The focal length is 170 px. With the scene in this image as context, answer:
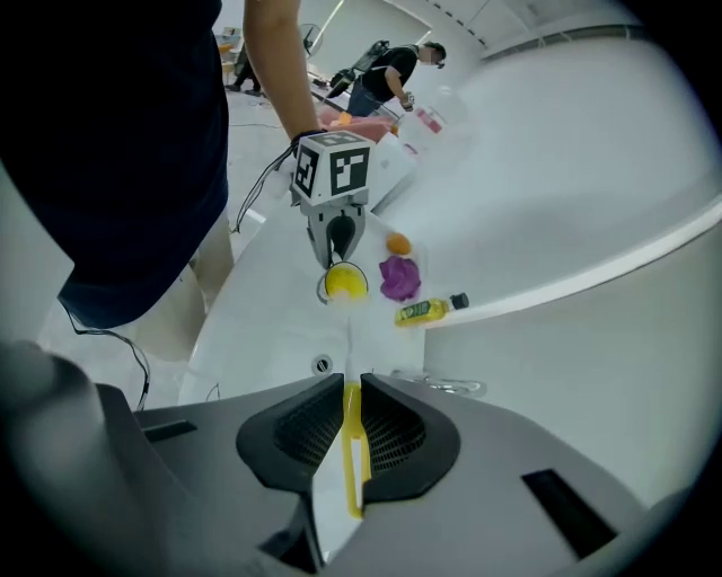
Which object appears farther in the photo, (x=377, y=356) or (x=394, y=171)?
(x=394, y=171)

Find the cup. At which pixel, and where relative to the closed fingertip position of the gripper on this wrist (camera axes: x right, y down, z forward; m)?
(342,282), offset (-0.019, -0.062, 0.154)

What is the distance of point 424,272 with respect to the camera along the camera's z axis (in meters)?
0.57

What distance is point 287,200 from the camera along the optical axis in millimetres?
487

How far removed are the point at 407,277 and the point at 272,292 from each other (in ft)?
1.28

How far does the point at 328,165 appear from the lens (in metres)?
0.14

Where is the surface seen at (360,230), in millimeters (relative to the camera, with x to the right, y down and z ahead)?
(2, -96, 274)

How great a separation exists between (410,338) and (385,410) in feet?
1.42

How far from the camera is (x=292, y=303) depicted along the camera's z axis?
1.382 feet

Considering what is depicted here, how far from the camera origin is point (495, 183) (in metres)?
0.45

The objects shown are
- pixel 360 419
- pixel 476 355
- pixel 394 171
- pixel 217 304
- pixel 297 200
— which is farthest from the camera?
pixel 394 171

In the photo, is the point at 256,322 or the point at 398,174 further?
the point at 398,174

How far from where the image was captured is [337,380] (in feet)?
0.31

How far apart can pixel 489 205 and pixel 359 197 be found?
0.51 metres

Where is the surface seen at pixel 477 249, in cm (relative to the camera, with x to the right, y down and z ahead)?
(34.4, -11.3, 43.3)

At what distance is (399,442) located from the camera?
6.4 cm

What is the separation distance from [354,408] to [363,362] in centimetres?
34.0

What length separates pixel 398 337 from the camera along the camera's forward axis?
0.47 metres
